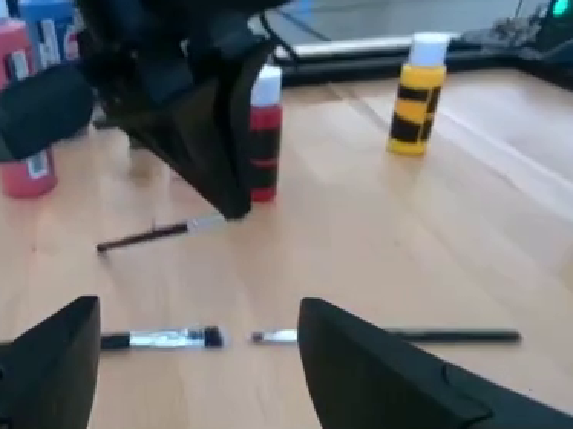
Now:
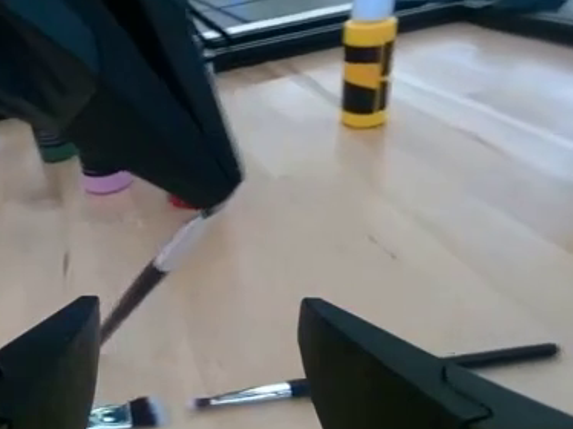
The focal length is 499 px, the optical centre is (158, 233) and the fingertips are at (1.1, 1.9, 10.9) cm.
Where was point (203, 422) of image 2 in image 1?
[257, 350]
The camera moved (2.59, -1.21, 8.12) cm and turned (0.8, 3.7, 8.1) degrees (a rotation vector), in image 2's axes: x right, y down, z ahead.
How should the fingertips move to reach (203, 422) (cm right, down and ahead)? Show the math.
In image 1: (257, 350)
Lens distortion: small
Corrected for the turn = (257, 350) rotated by (-0.8, -3.7, -8.1) degrees = (240, 343)
Parallax in y = 343 - 422 = -79 px
Pixels from centre = 343 - 233 = 110 px
Depth = (focal length * move down - pixels from centre * move ahead) / parallax = (499 * (-1.21) - 110 * 8.12) / (-79) = (-603.79 - 893.2) / (-79) = -1496.99 / (-79) = 18.9 cm
Right of the camera = (x - centre x) * depth / focal length = (203 - 158) * 18.9 / 499 = 1.7 cm
Down from the camera = (y - centre y) * depth / focal length = (422 - 233) * 18.9 / 499 = 7.2 cm
Offset = (right, down, depth) - fingertips = (1.7, 7.2, 18.9) - (1.1, 1.9, 10.9) = (0.6, 5.3, 8.0) cm
Between the fingers? no
